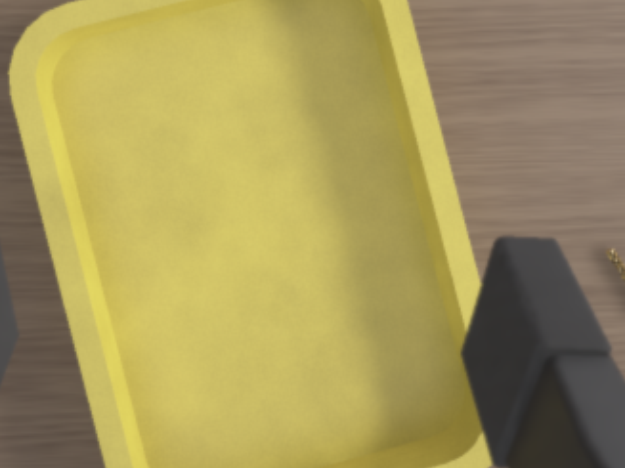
From fingertips to the point at 591,39, what's the distance? Use a full sentence.
The straight-line distance between the gripper tips and the point at 591,39 is 192 millimetres.

Is 100 millimetres more than the distance from the fingertips to the tray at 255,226? Answer yes or no.
no

